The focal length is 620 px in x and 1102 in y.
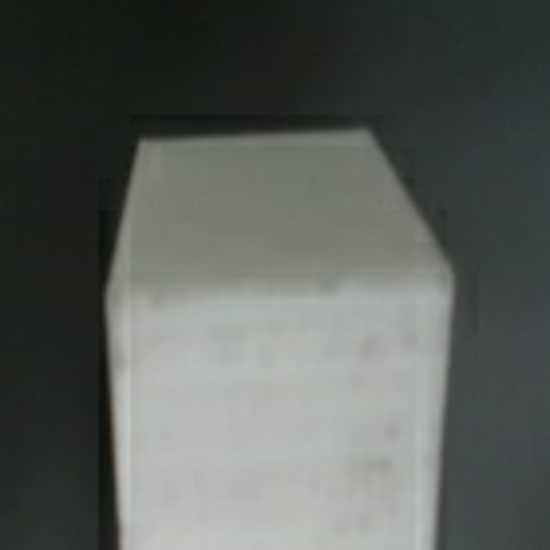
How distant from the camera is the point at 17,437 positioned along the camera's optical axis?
15.2 cm

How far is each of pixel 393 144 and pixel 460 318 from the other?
0.100 feet

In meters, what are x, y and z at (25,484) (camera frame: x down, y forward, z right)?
(0.030, 0.154, -0.063)

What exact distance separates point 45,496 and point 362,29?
0.330ft

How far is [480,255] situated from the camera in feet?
0.502

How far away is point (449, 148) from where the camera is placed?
148 millimetres

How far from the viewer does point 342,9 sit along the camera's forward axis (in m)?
0.140

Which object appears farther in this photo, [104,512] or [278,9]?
[104,512]

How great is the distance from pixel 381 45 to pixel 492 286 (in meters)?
0.044

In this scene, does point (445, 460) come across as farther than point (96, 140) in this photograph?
Yes

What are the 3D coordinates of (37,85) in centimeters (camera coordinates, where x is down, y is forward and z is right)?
(-2.4, 13.7, -5.3)

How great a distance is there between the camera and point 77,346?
14.9 centimetres

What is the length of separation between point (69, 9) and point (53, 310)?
0.131 ft

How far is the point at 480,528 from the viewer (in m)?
0.167

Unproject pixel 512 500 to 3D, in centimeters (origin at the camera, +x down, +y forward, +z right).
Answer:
(3.3, 16.6, 6.1)

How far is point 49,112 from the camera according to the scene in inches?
5.45

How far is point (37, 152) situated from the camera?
0.459 feet

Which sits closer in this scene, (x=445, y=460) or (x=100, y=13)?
(x=100, y=13)

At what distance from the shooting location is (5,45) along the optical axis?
0.135 meters

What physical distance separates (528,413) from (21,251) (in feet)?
0.415
